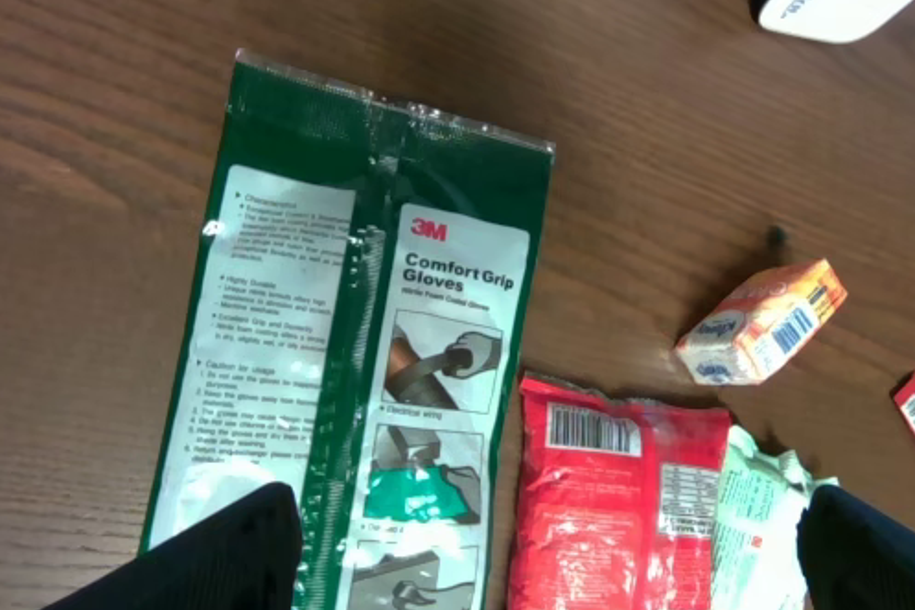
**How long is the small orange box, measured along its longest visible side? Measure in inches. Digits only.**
3.4

